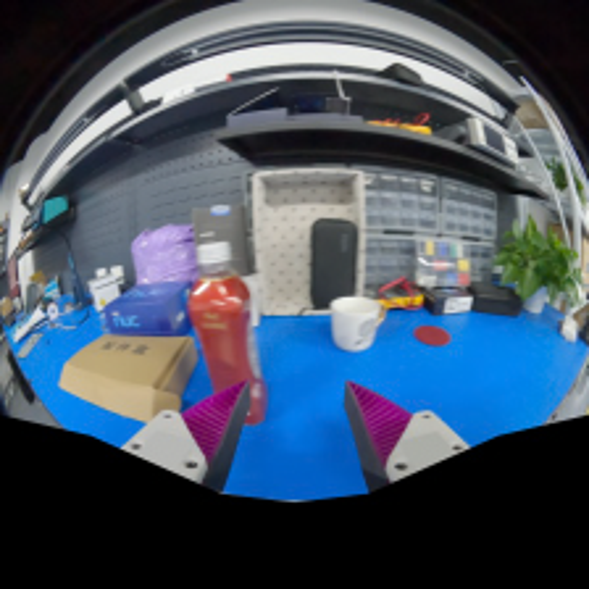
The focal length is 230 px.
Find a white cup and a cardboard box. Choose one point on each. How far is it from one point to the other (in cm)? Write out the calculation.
White cup: pixel (356, 324), depth ≈ 38.5 cm
Cardboard box: pixel (124, 374), depth ≈ 25.0 cm
Gap across the image ≈ 36.1 cm
Depth gap = 38.5 - 25.0 = 13.5 cm
Straight-line distance = √(gap across the image² + depth gap²) = √(36.1² + 13.5²) = 38.5 cm
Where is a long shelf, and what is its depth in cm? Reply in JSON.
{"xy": [369, 127], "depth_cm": 40.9}
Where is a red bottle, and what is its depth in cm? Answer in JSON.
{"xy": [224, 329], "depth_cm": 21.7}
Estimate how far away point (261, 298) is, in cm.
58.5
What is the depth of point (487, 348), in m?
0.353
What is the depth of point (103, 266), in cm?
82.4
